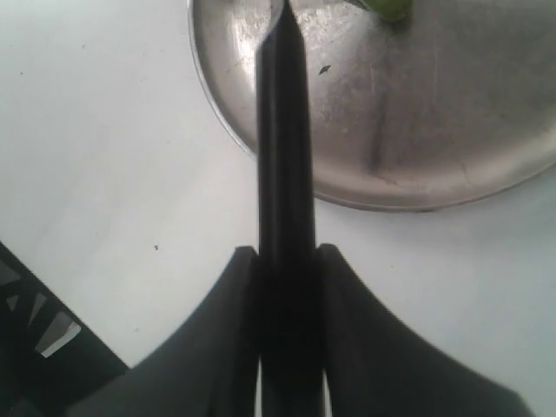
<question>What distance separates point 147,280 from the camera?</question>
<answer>I'd say 28.9 centimeters.</answer>
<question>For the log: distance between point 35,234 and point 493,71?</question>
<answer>approx 32.8 centimeters</answer>
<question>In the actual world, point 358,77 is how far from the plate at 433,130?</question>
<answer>Roughly 5.6 centimeters.</answer>
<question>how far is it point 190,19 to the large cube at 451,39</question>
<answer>I can't find the large cube in this picture.</answer>
